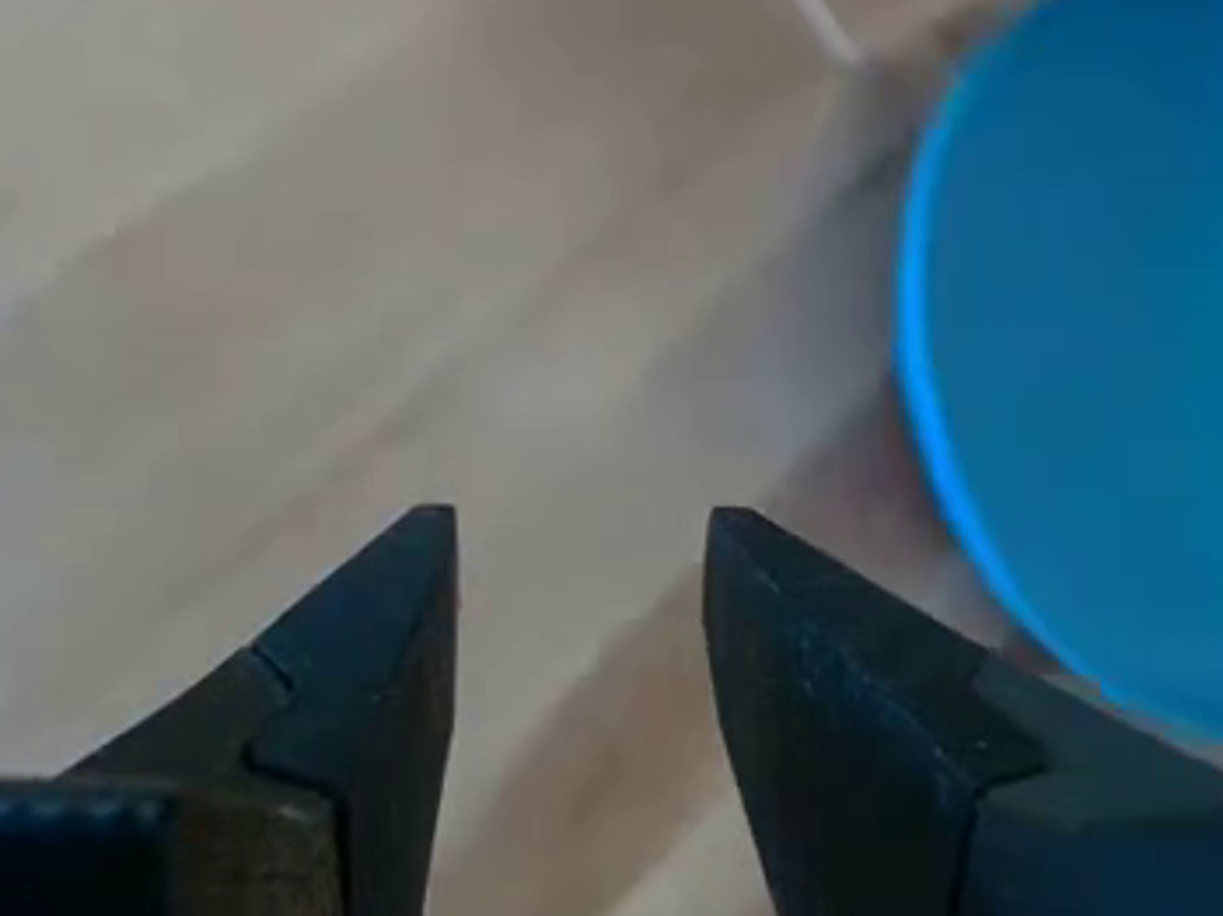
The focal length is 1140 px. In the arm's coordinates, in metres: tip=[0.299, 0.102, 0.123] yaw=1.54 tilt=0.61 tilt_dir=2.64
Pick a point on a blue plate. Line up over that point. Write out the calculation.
Blue plate: pixel (1210, 337)
Where the gripper would land: (348, 574)
Gap right in the picture ~ 0.239 m
Gap up in the picture ~ 0.063 m
Picture right, in the arm's axes = (cos(yaw), sin(yaw)) = (cos(1.54), sin(1.54)) = (0.031, 1.000)
Picture up, in the arm's axes = (-sin(yaw), cos(yaw)) = (-1.000, 0.031)
Move = gap right * picture right + gap up * picture up = 0.239 * (0.031, 1.000) + 0.063 * (-1.000, 0.031) = (-0.056, 0.241) m
New position = tip + move = (0.299, 0.102) + (-0.056, 0.241) = (0.243, 0.343) m
Length of the move = sqrt((-0.056)**2 + 0.241**2) = 0.247 m
Lined up already (within 0.02 m)? 0.247 >= 0.02, so no
